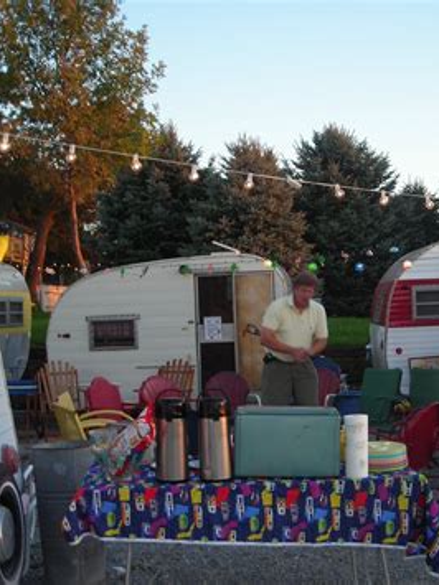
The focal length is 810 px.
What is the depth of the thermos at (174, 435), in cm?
329.3
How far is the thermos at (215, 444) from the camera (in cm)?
326.6
